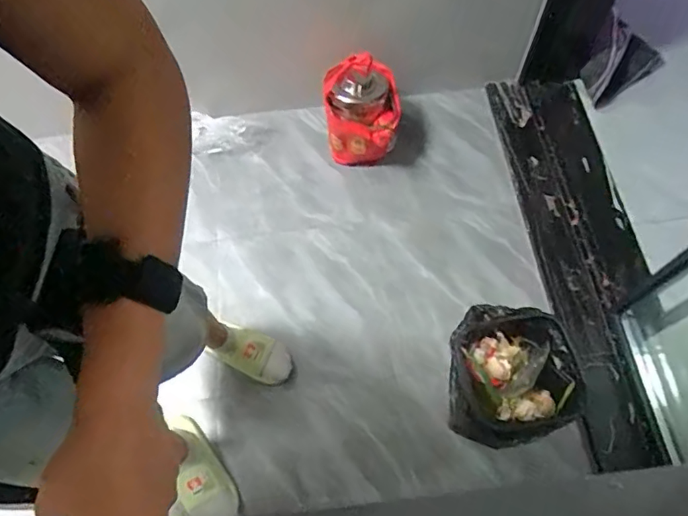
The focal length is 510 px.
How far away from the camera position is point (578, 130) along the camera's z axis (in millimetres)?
1236

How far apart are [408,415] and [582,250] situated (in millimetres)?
564

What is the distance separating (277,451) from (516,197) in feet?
2.638

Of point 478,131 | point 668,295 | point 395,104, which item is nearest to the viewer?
point 668,295

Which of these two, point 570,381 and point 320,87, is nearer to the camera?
point 570,381

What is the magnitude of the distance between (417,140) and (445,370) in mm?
589

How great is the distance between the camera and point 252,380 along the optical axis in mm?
1111

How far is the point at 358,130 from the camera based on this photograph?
3.747 feet

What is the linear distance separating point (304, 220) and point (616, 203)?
0.745 metres

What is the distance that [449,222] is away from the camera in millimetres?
1246

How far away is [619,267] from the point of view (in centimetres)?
113.1

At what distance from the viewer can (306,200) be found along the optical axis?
49.83 inches

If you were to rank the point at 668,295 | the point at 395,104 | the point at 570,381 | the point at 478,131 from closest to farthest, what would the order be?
the point at 570,381 < the point at 668,295 < the point at 395,104 < the point at 478,131

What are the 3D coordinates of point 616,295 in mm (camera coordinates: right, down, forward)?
(596, 83, 1116)

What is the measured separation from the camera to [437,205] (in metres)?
1.264

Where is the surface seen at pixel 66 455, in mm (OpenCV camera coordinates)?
(-150, 107, 276)

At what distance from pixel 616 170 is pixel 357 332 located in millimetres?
761

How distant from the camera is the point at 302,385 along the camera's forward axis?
110.6 centimetres

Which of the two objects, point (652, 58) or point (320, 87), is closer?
point (320, 87)

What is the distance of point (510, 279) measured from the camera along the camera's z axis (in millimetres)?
1176

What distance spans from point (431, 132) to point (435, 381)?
62.7 centimetres

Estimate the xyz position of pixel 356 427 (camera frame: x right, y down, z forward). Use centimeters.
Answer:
(2.6, 35.3, 106.2)

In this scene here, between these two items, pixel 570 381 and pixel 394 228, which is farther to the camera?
pixel 394 228
